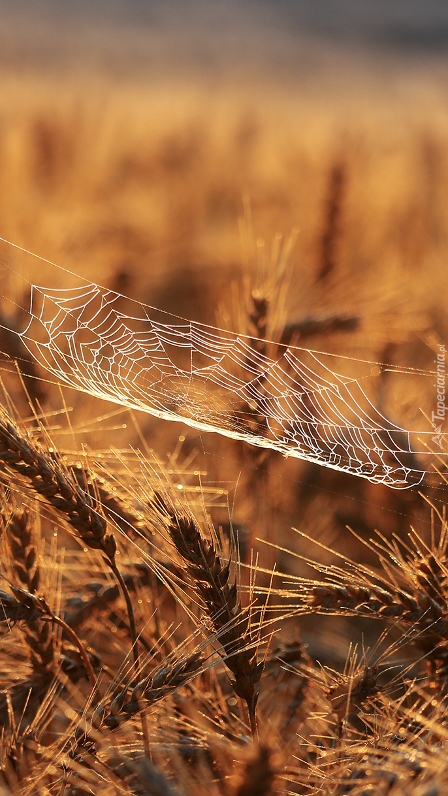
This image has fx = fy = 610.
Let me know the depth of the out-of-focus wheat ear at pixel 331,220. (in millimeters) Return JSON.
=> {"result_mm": 430}
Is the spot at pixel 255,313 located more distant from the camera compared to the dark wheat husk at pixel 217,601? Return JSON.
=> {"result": true}
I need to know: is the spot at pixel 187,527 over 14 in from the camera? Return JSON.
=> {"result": false}
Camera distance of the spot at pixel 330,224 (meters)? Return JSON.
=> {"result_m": 0.429}
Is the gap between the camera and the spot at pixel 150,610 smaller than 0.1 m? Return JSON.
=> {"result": false}
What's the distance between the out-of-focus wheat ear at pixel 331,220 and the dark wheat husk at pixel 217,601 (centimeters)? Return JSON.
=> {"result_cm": 31.5}
